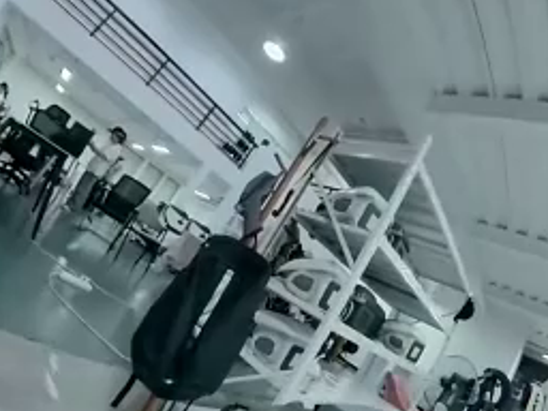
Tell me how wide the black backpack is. 12.2 in
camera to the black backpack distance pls 40.3 in
